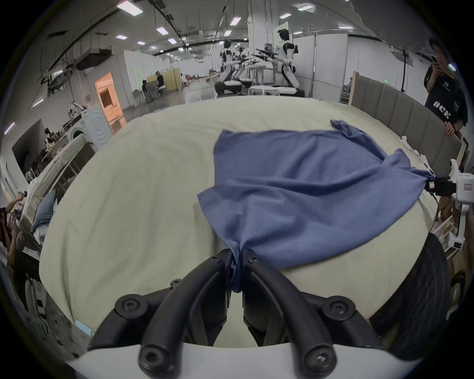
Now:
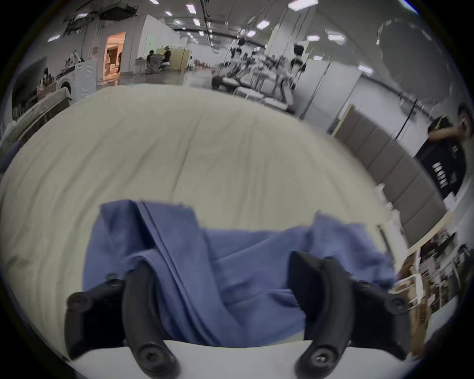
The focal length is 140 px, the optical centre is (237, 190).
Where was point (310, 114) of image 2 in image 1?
[317, 89]
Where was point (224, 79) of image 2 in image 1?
[226, 83]
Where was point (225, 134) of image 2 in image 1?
[298, 128]
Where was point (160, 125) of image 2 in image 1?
[251, 131]
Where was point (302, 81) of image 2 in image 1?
[297, 60]
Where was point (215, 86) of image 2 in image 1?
[220, 93]
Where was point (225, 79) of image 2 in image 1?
[227, 83]
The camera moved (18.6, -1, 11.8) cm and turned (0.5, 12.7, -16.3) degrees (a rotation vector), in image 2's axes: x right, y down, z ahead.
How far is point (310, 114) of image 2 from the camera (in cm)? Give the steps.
In image 1: (317, 89)
Lens distortion: too large to triangulate
Estimated depth ~ 269.6 cm
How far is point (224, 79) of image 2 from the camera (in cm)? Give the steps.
In image 1: (226, 83)
Lens distortion: too large to triangulate
Estimated depth ~ 278.3 cm
